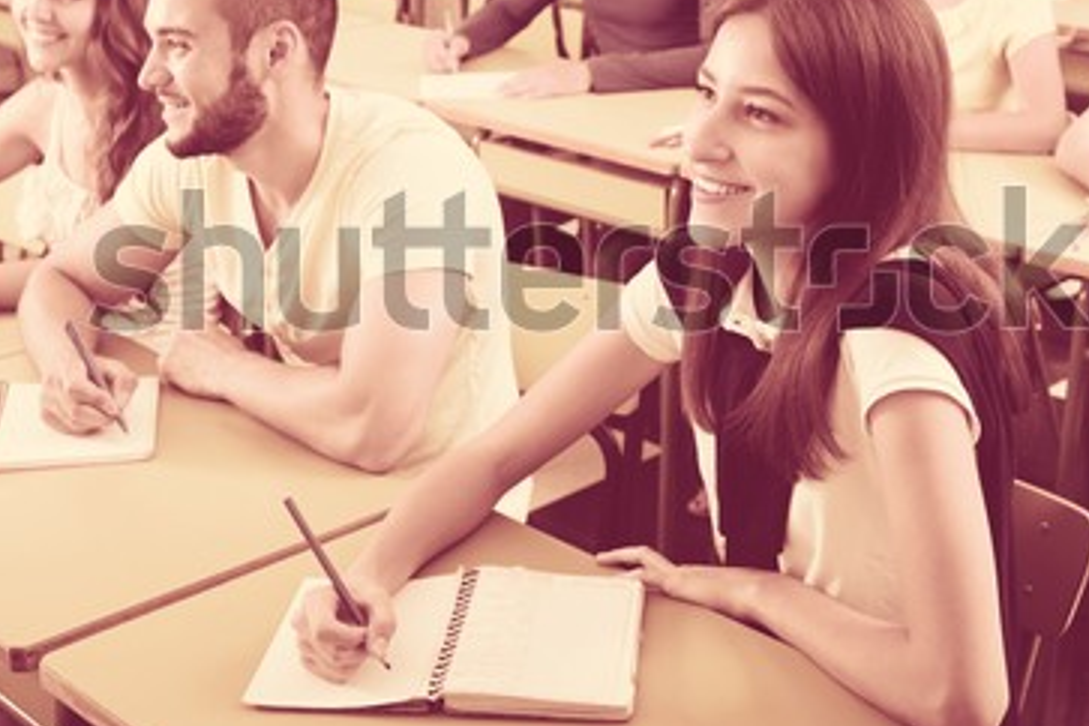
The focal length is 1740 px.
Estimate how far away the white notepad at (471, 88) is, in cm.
383.4
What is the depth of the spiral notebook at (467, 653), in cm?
153.2
